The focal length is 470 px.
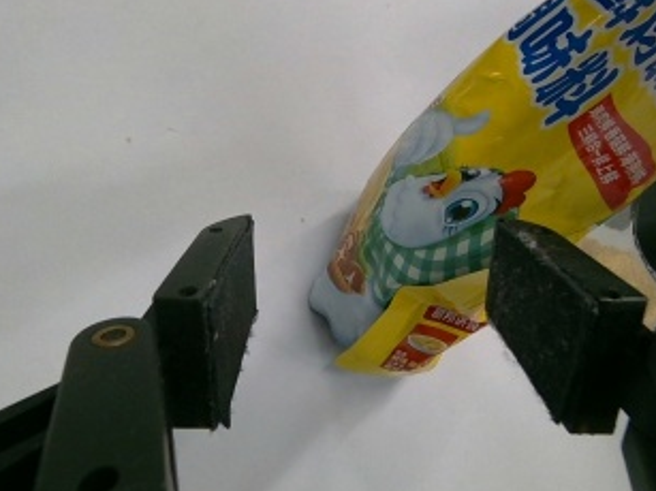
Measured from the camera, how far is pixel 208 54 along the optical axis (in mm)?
215

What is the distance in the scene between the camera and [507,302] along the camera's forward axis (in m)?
0.095

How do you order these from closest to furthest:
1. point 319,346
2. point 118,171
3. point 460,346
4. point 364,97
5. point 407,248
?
point 407,248 → point 118,171 → point 319,346 → point 460,346 → point 364,97

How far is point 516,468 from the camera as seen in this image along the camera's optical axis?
232 millimetres

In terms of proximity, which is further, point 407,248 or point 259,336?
point 259,336

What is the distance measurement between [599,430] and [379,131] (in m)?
0.211

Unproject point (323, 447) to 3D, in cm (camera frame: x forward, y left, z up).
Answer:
(17.9, 0.2, -7.8)

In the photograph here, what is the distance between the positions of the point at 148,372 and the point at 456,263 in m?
0.095

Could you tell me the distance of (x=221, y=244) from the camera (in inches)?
3.61

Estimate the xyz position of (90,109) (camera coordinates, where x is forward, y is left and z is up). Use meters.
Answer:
(0.174, 0.090, 0.051)

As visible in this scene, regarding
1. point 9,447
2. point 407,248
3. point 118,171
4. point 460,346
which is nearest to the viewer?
point 9,447

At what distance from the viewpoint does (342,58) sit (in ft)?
0.881

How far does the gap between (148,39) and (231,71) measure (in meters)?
0.038

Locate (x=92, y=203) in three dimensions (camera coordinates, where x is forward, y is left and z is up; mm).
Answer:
(163, 83, 15)

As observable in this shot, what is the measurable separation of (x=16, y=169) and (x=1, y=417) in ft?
0.386

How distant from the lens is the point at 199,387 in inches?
3.05

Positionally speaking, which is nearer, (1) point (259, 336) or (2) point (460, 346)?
(1) point (259, 336)

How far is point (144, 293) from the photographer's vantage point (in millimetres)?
162

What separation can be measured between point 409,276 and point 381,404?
0.271 feet

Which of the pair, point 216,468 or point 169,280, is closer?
point 169,280

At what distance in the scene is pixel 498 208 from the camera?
12.8 cm

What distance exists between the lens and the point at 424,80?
0.308m

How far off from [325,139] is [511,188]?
127 millimetres
